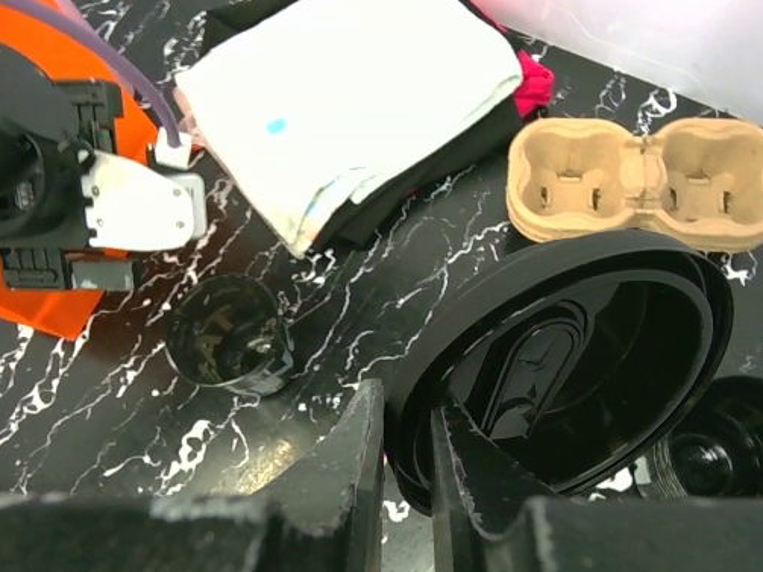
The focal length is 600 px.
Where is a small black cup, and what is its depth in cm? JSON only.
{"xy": [229, 342], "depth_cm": 53.1}
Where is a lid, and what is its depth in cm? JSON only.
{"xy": [577, 349], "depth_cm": 15.9}
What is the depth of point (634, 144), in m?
0.488
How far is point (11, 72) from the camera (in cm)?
27.8
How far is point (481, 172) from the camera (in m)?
0.570
